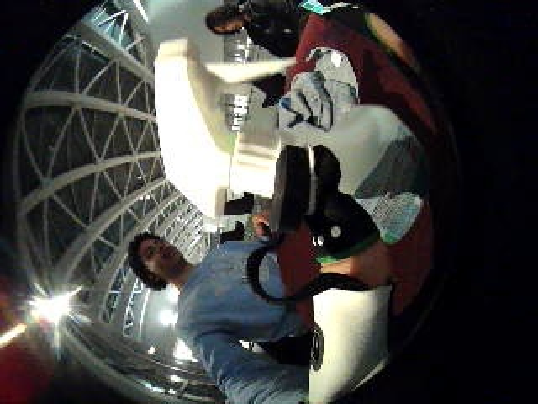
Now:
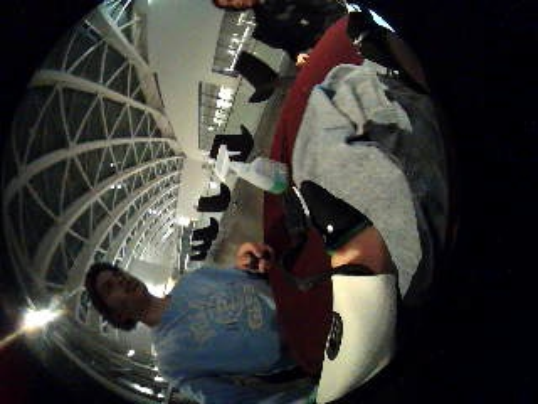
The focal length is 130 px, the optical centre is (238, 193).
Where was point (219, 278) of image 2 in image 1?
[239, 247]
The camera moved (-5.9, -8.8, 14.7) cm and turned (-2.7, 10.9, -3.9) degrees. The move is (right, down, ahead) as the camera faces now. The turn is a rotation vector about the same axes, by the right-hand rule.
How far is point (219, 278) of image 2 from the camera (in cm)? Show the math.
Same point in image 1: (239, 247)
Lens distortion: too large to triangulate
Estimated depth: about 44.8 cm
